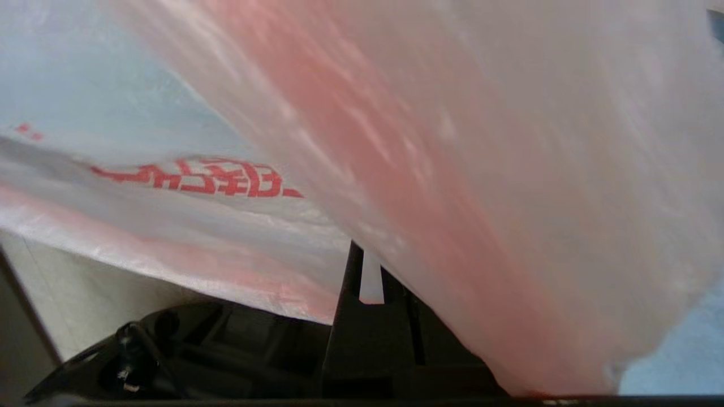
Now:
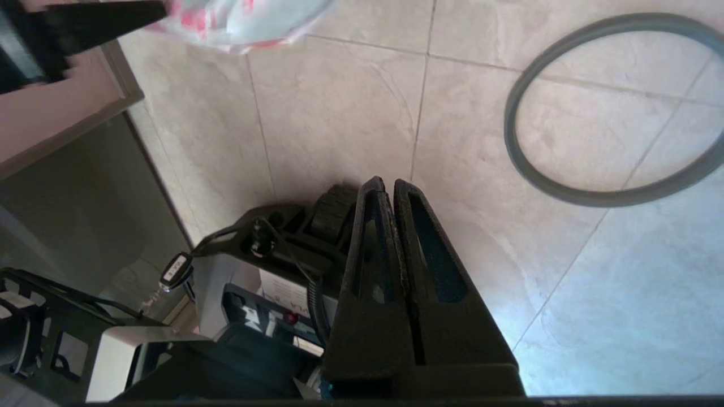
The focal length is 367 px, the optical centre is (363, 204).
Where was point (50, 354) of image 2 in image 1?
out of view
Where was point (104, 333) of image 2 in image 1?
out of view
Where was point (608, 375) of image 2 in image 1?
out of view
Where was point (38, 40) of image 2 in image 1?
moved
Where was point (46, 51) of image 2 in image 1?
moved
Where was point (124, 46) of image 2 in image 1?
out of view
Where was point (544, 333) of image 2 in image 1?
out of view
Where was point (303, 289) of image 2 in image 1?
out of view
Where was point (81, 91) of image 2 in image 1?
out of view
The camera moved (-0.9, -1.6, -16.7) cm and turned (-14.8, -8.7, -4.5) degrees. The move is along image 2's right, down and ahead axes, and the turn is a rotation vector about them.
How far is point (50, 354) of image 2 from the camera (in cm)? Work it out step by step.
Match in image 1: out of view, so can't triangulate
Estimated depth ≈ 53.5 cm
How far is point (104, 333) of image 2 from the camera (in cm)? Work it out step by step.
Match in image 1: out of view, so can't triangulate
Estimated depth ≈ 50.2 cm
